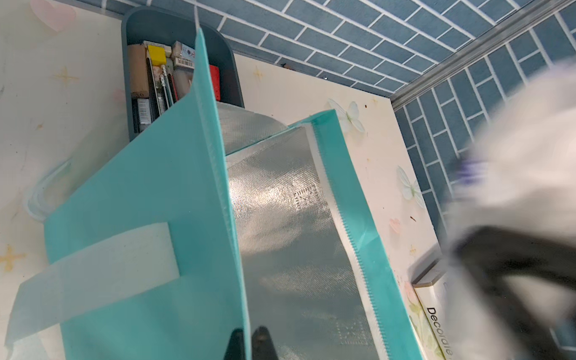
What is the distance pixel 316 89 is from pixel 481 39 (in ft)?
1.352

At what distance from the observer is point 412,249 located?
2.269 feet

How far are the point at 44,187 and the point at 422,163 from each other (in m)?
0.852

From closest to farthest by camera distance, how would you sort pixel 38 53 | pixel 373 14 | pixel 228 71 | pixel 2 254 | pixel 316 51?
pixel 2 254 → pixel 38 53 → pixel 228 71 → pixel 373 14 → pixel 316 51

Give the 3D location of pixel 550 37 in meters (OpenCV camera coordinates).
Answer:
(0.539, -0.281, 0.664)

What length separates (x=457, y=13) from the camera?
2.071ft

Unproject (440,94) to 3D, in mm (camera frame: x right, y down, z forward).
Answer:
(399, -216, 814)

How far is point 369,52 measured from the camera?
68.0cm

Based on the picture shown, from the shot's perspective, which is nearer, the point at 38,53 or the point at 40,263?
the point at 40,263

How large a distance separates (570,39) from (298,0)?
0.562 m

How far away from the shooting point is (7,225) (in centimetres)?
25.8

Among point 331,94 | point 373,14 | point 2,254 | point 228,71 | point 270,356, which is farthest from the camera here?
point 331,94

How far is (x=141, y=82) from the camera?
36.5 cm

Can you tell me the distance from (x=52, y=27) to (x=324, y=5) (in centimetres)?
43.7

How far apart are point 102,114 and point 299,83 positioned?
409mm

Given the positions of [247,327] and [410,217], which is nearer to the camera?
[247,327]

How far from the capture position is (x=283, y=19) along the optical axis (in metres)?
0.526

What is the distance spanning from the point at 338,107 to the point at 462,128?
1.088 feet

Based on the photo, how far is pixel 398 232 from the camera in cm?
68.1

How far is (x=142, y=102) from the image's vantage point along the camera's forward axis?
0.361 metres

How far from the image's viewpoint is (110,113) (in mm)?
356

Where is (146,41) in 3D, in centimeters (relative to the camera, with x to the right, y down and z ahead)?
(-21.3, -19.3, 39.3)

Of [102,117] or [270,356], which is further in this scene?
[102,117]
